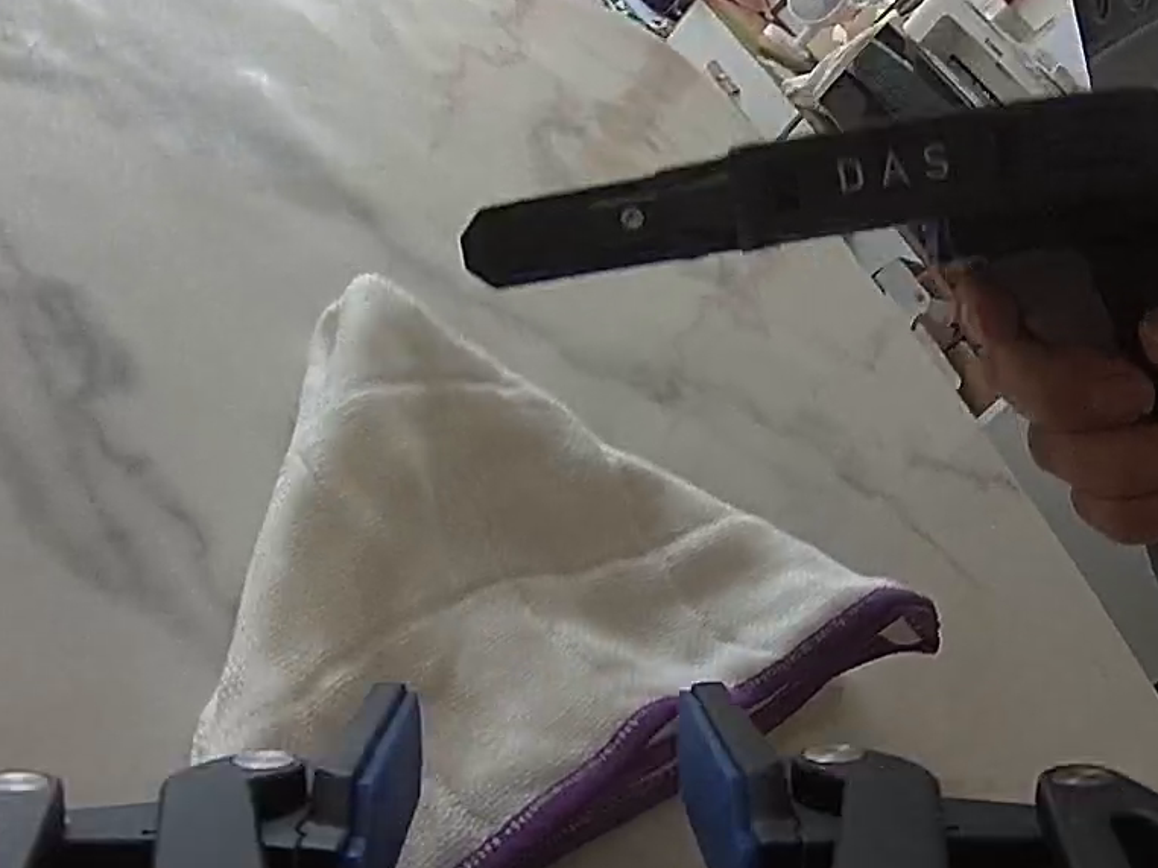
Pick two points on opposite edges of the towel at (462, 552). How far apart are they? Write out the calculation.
Physical span ~ 13.2 cm
Opposite edges: (319, 319), (628, 821)
Span in the image = sqrt((628 - 319)**2 + (821 - 319)**2) = 589 px
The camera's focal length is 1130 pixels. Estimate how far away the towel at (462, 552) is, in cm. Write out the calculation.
Distance = focal length * physical span / span in the image = 1130 * 13.2 / 589 = 25.3 cm
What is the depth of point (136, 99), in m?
0.300
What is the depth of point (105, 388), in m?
0.226
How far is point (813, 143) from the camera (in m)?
0.198
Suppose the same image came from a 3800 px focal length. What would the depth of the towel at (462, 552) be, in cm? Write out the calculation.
Distance = focal length * physical span / span in the image = 3800 * 13.2 / 589 = 85.2 cm
